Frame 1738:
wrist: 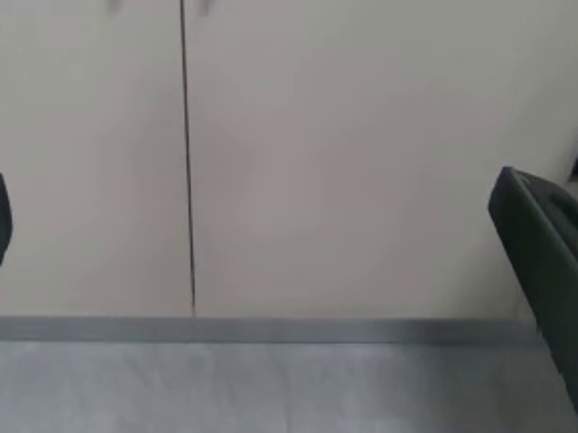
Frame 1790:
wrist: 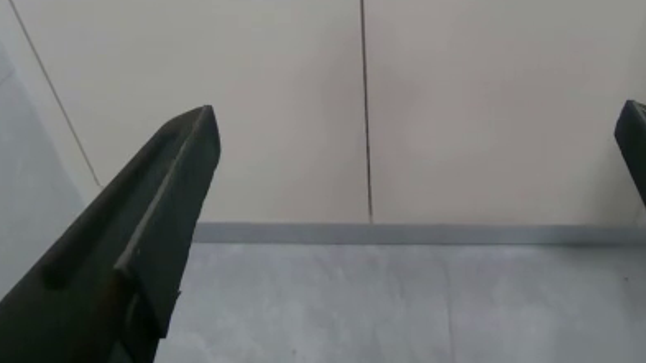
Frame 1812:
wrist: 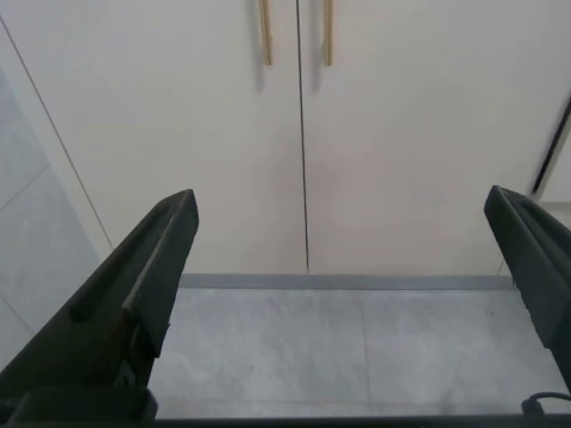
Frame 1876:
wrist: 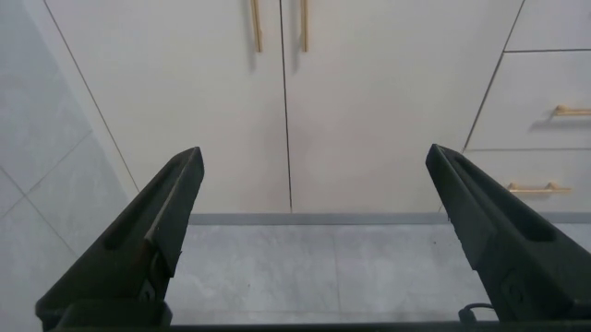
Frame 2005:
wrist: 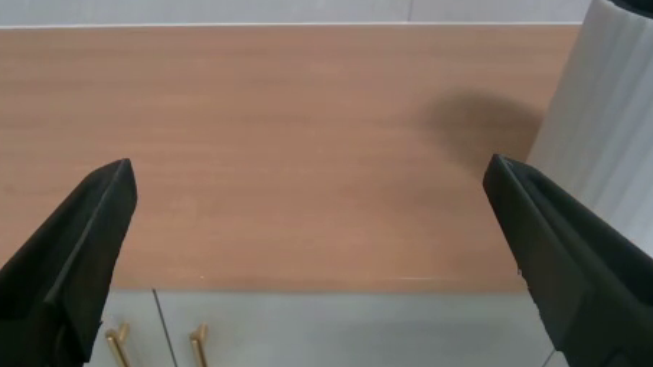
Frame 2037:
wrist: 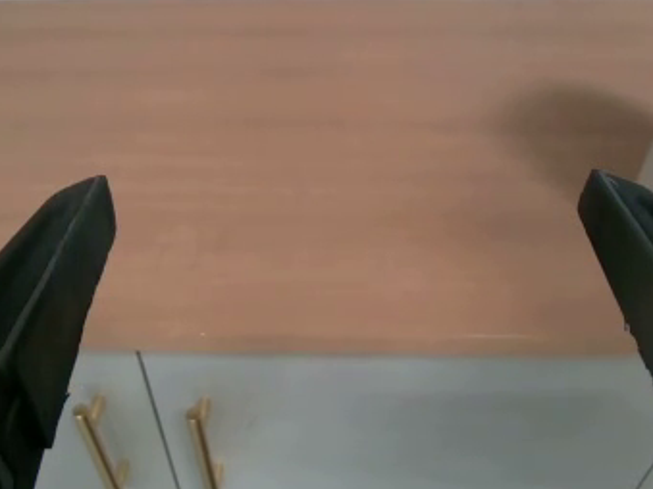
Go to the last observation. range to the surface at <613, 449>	52.3 centimeters
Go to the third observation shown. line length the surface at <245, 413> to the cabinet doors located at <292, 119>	57.7 centimeters
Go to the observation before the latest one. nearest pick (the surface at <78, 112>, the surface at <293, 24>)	the surface at <78, 112>
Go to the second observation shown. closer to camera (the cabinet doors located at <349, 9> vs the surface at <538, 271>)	the cabinet doors located at <349, 9>
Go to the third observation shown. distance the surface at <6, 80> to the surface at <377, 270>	75.4 centimeters
